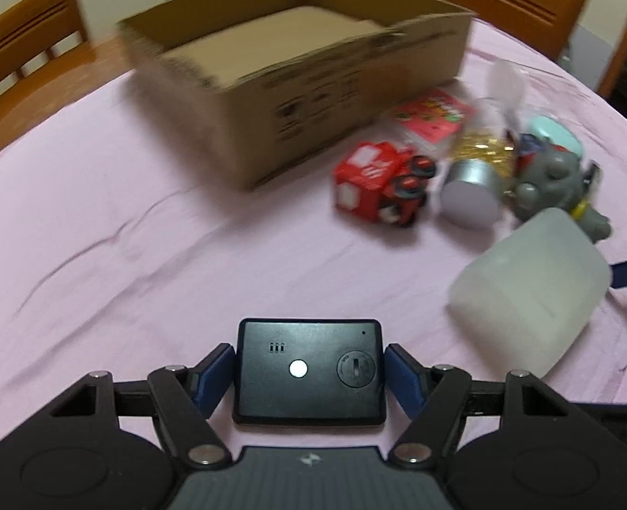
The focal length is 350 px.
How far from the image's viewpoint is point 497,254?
14.4 cm

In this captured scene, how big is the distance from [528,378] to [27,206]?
32.6 cm

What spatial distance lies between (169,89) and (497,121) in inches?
10.35

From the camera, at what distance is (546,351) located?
121 millimetres

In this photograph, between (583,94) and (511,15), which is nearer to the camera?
(583,94)

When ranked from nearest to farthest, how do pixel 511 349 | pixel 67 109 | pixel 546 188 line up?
1. pixel 511 349
2. pixel 546 188
3. pixel 67 109

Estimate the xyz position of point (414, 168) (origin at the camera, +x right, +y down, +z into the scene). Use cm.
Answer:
(5.7, -4.8, 18.7)

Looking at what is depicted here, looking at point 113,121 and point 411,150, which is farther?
point 113,121

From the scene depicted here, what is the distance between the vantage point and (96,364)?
0.151 metres

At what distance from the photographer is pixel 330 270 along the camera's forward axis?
0.183 m

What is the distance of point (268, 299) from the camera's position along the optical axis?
0.174 metres

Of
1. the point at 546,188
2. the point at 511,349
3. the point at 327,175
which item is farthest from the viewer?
the point at 327,175

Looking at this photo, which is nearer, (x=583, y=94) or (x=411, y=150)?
(x=411, y=150)

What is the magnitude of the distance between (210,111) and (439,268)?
14.9 cm

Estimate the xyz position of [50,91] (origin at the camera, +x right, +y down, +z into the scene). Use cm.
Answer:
(-33.5, -21.3, 31.7)

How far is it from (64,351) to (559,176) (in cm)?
29.8

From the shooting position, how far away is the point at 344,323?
6.01 inches

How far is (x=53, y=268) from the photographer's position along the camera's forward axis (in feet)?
0.591

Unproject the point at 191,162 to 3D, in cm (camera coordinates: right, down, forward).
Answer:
(-8.4, -6.4, 22.6)

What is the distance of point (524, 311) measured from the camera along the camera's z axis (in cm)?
12.7

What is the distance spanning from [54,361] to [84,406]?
110 millimetres

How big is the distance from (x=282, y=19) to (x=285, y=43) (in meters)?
0.079

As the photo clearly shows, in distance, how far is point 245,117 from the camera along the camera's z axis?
0.547ft
